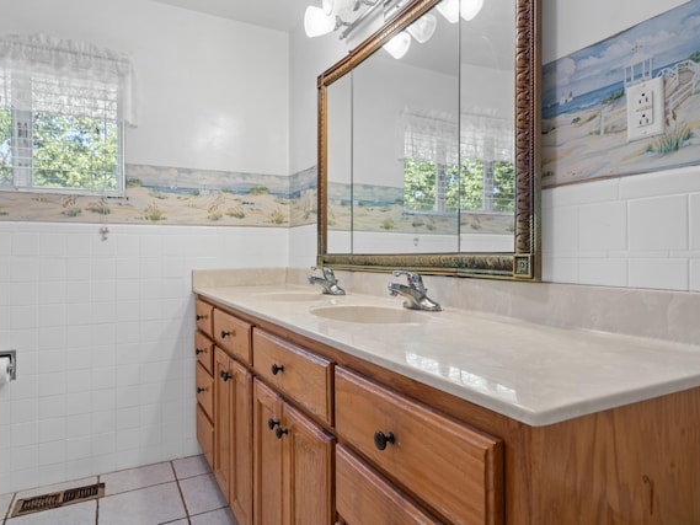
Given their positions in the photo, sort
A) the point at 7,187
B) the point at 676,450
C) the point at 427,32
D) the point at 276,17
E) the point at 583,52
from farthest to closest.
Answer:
the point at 276,17 → the point at 7,187 → the point at 427,32 → the point at 583,52 → the point at 676,450

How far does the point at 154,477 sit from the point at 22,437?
61 centimetres

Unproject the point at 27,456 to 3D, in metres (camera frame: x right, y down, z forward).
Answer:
(-1.46, 0.88, 1.93)

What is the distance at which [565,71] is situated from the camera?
1.04 metres

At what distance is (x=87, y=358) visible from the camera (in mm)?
2036

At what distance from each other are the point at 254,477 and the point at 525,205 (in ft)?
3.71

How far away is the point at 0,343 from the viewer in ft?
6.14

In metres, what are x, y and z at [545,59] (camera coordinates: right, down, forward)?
(0.48, -0.50, 1.09)

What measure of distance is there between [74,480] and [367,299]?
5.40 feet

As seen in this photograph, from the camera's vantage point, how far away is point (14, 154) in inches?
73.6

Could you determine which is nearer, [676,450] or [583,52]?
[676,450]

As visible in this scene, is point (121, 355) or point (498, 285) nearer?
point (498, 285)

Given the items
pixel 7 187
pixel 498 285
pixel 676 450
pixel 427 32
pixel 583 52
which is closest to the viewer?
pixel 676 450

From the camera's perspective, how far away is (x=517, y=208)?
3.72 ft

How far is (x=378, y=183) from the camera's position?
178 cm

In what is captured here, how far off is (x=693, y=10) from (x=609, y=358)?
2.15 ft

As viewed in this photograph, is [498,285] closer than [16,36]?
Yes

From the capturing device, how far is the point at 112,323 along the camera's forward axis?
208 cm

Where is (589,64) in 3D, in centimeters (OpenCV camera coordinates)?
(53, -44, 99)

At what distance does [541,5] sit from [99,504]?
93.6 inches

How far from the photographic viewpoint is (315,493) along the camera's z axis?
958 mm

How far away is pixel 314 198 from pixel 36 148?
1.28 m

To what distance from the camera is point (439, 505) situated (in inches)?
24.2
